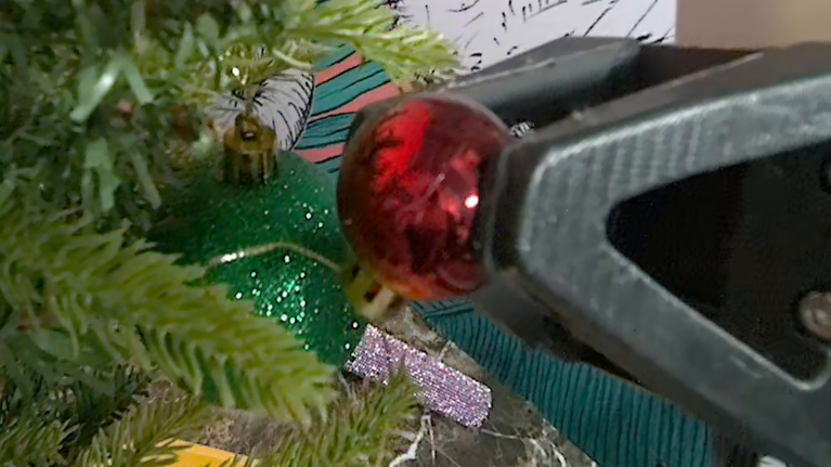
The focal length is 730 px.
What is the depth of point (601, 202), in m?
0.093
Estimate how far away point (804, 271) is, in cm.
11.0
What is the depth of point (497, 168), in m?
0.091
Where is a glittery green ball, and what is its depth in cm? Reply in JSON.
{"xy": [272, 212], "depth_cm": 15.5}
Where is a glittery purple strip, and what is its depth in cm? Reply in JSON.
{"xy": [452, 393], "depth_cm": 62.7}
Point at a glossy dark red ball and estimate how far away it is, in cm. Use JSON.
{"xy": [416, 158], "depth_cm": 9.9}
